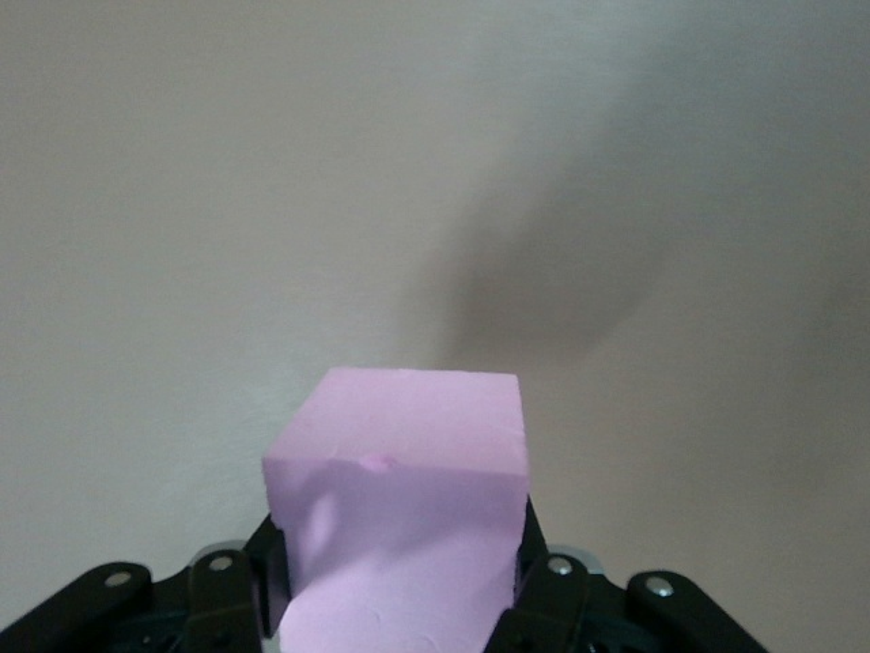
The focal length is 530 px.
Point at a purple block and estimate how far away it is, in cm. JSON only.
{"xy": [397, 472], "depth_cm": 11.9}
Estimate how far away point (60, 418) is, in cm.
29.2
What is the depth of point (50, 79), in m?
0.260
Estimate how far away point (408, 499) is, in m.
0.120
